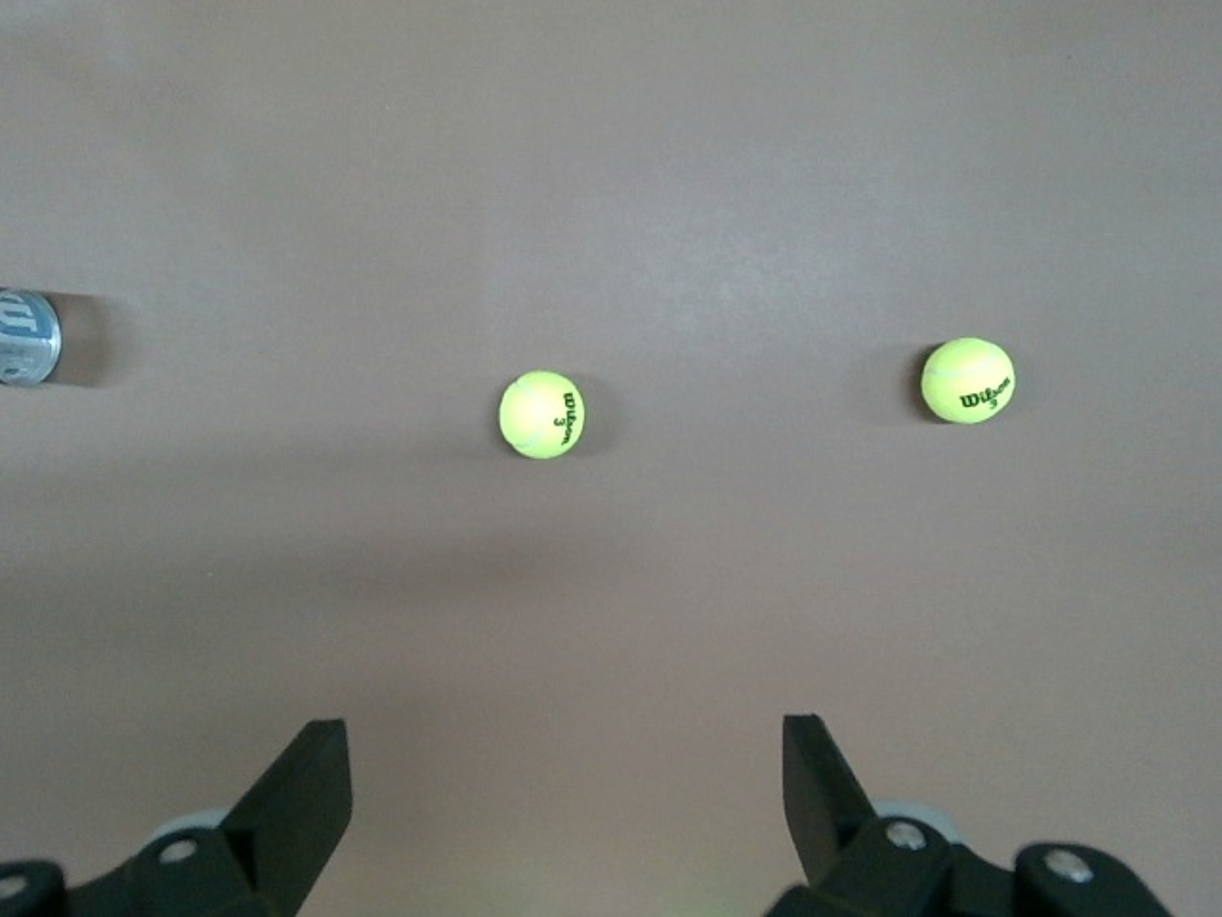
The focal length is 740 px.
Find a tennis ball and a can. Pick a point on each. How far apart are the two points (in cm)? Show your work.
Tennis ball: pixel (541, 405), depth ≈ 55.7 cm
Can: pixel (27, 316), depth ≈ 56.2 cm
Offset in the image plane ≈ 40.2 cm
Depth offset = 56.2 − 55.7 = 0.5 cm
Straight-line distance = √(offset in the image plane² + depth offset²) = √(40.2² + 0.5²) = 40.2 cm
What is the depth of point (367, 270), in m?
0.601
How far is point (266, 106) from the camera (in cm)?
58.0
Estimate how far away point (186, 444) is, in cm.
62.0
